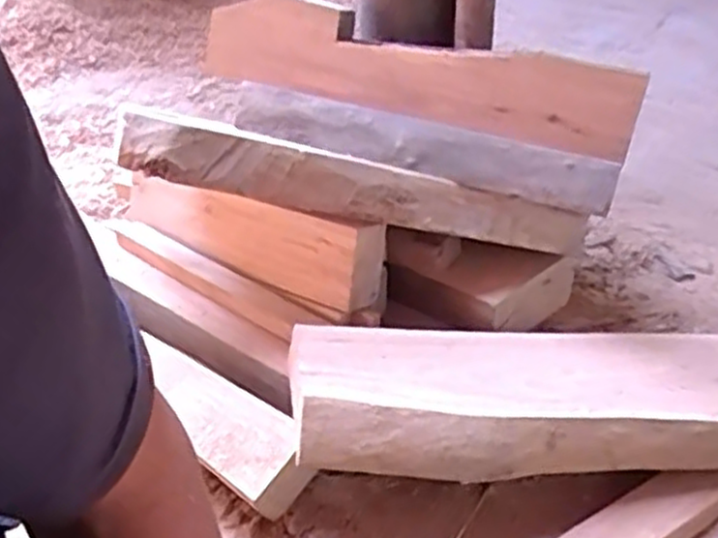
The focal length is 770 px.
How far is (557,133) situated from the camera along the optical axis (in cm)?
90.7

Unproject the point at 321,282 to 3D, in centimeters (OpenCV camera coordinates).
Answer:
(-4.1, 1.4, 85.1)

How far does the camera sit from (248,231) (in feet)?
2.965

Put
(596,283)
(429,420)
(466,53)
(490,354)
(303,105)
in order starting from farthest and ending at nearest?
(596,283), (466,53), (303,105), (490,354), (429,420)

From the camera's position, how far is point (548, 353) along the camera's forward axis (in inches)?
29.94

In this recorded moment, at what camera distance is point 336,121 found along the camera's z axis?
826 millimetres

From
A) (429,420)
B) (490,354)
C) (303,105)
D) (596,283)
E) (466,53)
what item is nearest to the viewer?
(429,420)

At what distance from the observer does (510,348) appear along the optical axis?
761 mm

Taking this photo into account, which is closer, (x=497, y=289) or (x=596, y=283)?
(x=497, y=289)

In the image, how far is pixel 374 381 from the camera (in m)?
0.673

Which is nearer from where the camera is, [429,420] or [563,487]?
[429,420]

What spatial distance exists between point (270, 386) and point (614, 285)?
1.742 feet

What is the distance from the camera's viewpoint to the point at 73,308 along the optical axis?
0.920ft

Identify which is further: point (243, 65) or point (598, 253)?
point (598, 253)

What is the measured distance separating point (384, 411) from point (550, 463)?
0.153 meters

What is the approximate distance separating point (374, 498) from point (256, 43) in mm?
591

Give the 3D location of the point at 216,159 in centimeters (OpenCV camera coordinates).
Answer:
(-12.9, -10.0, 70.0)

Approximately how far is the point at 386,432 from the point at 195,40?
5.849 feet

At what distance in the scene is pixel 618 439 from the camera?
0.677 meters

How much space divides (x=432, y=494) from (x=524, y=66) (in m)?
0.504

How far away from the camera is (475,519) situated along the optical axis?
29.18 inches

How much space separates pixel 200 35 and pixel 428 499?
175.6 cm

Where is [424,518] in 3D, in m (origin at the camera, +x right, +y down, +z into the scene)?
(0.063, 0.241, 0.747)
